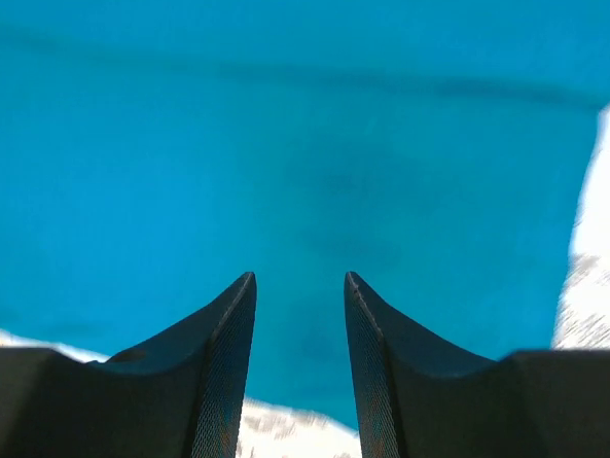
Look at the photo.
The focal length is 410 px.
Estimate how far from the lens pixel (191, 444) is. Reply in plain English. Its depth is about 0.066 m.
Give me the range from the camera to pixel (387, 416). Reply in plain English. It's roughly 0.071 m from the lens.
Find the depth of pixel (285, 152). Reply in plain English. Estimated at 0.227 m.
